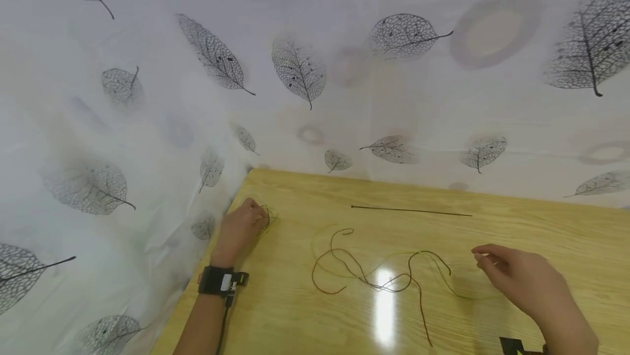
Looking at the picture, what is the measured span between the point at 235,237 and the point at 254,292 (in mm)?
157

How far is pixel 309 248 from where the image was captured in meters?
0.574

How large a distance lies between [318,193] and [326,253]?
18.7cm

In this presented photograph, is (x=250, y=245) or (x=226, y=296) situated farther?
(x=250, y=245)

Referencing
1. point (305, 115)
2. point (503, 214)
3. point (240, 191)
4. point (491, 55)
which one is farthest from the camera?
point (240, 191)

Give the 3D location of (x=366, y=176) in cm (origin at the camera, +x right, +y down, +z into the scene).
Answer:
(14.5, -0.3, 66.3)

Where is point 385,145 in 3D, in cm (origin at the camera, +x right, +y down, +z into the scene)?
(16.7, -8.3, 55.3)

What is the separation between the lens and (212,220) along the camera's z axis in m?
0.589

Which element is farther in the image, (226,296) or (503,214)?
(503,214)

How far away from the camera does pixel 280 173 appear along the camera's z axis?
0.725 metres

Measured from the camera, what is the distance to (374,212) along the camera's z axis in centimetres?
61.3

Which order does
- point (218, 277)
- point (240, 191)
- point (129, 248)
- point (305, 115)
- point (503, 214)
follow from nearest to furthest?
point (129, 248) → point (218, 277) → point (305, 115) → point (503, 214) → point (240, 191)

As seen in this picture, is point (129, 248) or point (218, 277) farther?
point (218, 277)

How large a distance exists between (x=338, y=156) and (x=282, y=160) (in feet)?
0.583

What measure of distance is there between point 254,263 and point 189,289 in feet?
0.520

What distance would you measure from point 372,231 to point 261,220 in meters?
0.281

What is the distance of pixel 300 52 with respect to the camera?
39.1 centimetres

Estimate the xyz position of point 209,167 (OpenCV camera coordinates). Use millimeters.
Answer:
(-270, -29, 589)

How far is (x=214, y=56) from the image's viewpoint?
1.406 feet

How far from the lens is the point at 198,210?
1.755ft

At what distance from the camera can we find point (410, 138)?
50.6 centimetres

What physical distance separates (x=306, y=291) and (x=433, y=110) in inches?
19.23

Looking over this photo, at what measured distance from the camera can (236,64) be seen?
0.436 meters
